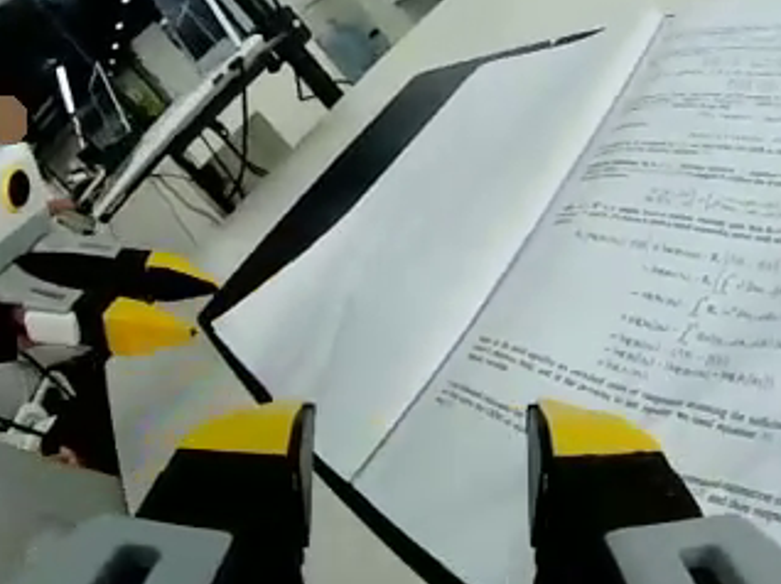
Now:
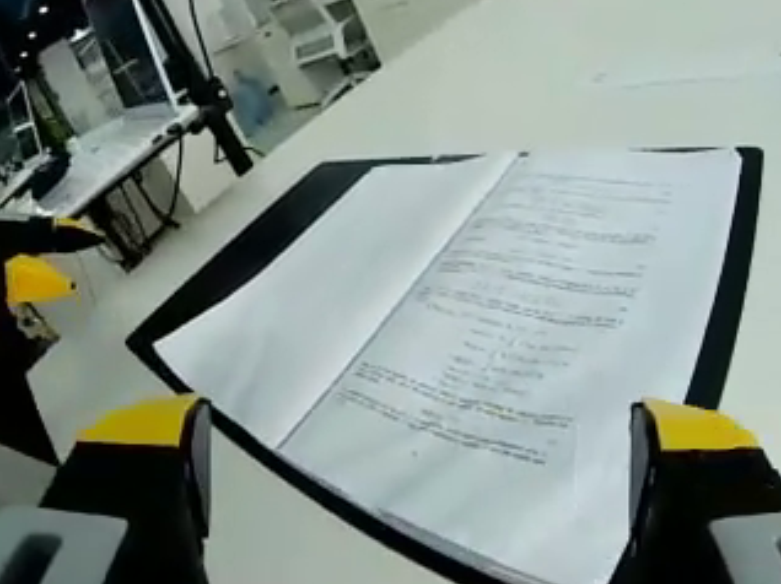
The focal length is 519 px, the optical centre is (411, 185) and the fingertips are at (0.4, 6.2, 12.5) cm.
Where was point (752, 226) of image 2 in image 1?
out of view
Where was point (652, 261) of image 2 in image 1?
out of view
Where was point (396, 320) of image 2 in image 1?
[527, 262]
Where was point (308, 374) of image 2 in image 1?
[400, 357]
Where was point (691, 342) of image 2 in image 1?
out of view
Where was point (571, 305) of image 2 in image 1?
out of view
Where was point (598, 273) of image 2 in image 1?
out of view
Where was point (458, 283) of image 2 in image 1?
[619, 194]
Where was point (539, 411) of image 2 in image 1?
out of view
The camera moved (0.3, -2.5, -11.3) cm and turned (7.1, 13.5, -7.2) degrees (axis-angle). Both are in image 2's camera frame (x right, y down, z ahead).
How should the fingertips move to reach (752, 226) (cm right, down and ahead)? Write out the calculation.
Same point in image 1: out of view, so can't triangulate
Depth ≈ 25.4 cm
Right of the camera ≈ 19.9 cm
Down from the camera ≈ 2.4 cm
From the fingertips = (right, down, depth) − fingertips = (19.9, 2.4, 25.4) − (0.4, 6.2, 12.5) = (19.5, -3.8, 12.9) cm
If I closed now, would that point be between the fingertips? no
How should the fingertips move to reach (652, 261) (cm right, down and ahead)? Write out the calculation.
Same point in image 1: out of view, so can't triangulate
Depth ≈ 26.5 cm
Right of the camera ≈ 13.4 cm
Down from the camera ≈ 4.2 cm
From the fingertips = (right, down, depth) − fingertips = (13.4, 4.2, 26.5) − (0.4, 6.2, 12.5) = (13.0, -2.0, 14.0) cm
If I closed now, would that point be between the fingertips? no
